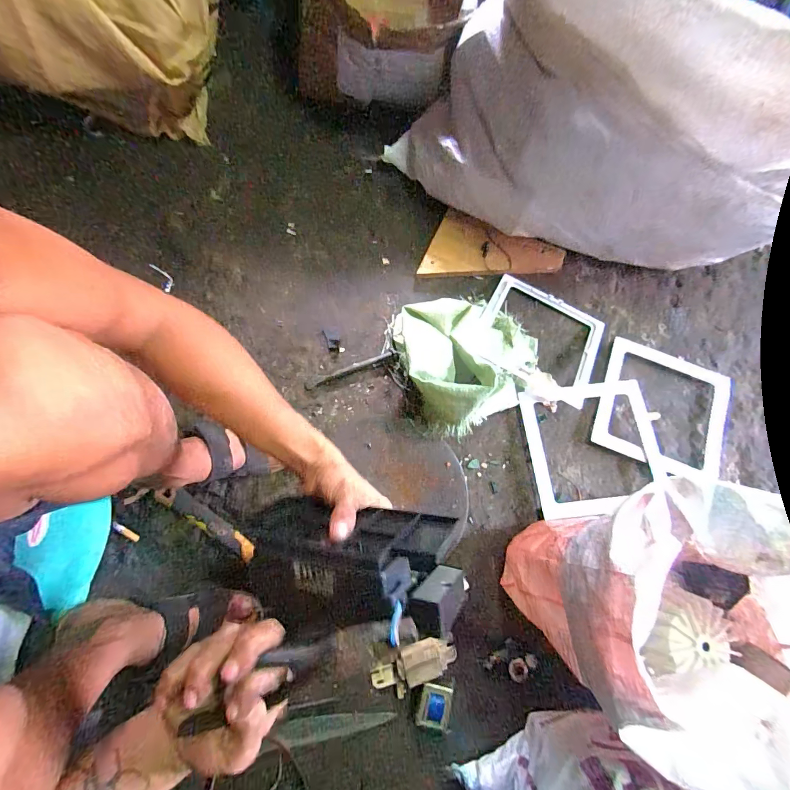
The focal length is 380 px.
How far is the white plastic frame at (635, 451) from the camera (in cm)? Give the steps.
Edges: (600, 396), (723, 439)
True size across the view ≈ 23.2 cm
Size in the image = √((723 - 600)² + (439 - 396)²) = 130 px
Distance from the camera = focal length · true size / size in the image = 380 · 23.2 / 130 = 67.8 cm
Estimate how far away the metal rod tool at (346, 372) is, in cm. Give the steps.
Edges: (305, 385), (397, 354)
True size across the view ≈ 17.4 cm
Size in the image = √((397 - 305)² + (385 - 354)²) = 97 px
Distance from the camera = focal length · true size / size in the image = 380 · 17.4 / 97 = 68.2 cm
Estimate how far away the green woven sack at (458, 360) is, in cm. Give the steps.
Edges: (389, 343), (537, 343)
True size across the view ≈ 24.8 cm
Size in the image = 537 - 389 = 148 px
Distance from the camera = focal length · true size / size in the image = 380 · 24.8 / 148 = 63.7 cm
